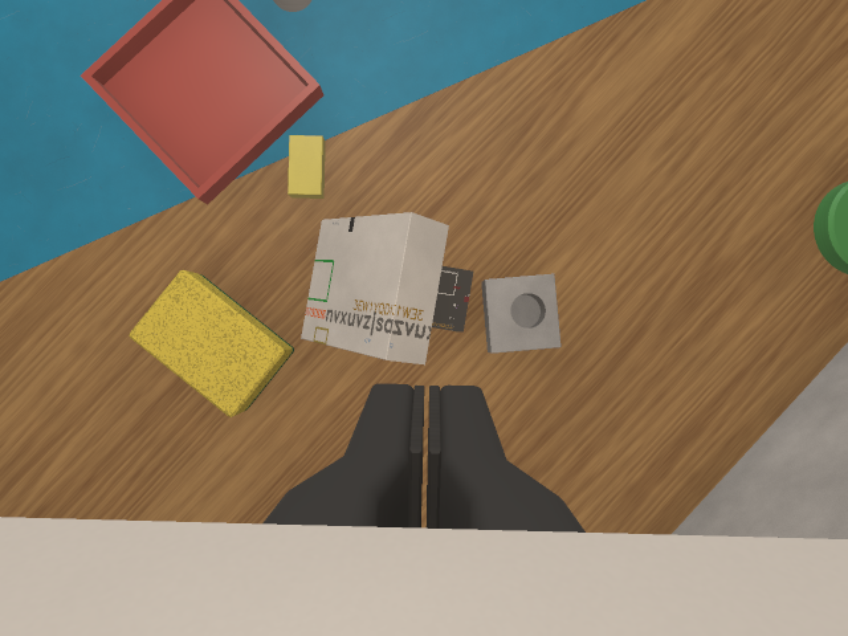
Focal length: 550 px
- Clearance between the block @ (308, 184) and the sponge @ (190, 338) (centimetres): 10.5 cm
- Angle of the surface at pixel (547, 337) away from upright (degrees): 90°
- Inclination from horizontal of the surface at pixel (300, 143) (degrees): 0°
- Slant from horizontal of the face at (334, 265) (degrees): 49°
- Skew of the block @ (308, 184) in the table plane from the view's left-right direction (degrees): 89°
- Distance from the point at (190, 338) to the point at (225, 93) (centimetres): 22.5 cm
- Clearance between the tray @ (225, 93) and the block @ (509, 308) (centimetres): 22.3 cm
